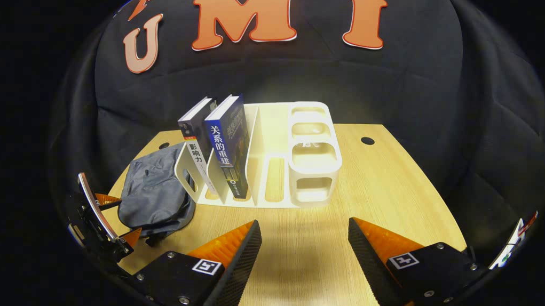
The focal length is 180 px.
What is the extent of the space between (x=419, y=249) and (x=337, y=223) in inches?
11.86

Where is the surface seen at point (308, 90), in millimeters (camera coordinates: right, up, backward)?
(124, 256, -572)

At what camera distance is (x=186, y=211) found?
0.37 metres

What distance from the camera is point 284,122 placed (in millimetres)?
480

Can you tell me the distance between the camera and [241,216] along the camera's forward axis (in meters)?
0.37

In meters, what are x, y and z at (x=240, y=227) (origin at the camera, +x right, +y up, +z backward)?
(-0.030, -0.073, -0.135)

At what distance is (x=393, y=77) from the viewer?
475mm

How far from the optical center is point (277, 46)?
444 mm

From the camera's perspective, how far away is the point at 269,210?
0.38 m

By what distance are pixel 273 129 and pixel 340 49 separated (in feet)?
1.23

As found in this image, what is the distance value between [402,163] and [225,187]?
0.55 metres

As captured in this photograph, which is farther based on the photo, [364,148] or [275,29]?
[364,148]

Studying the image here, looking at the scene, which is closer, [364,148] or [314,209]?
[314,209]

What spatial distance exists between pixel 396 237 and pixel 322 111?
37.7 centimetres

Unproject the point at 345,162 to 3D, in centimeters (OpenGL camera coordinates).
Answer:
(22.0, -3.5, -49.1)

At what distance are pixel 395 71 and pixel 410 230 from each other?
615 millimetres

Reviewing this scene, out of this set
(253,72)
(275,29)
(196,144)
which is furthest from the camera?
(253,72)

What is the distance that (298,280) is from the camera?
0.770 ft

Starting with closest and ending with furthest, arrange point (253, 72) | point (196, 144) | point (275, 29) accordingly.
point (196, 144), point (275, 29), point (253, 72)

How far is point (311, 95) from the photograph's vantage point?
58.6 centimetres

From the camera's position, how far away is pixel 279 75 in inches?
21.09

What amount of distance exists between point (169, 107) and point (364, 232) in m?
0.84

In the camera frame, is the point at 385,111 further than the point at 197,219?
Yes
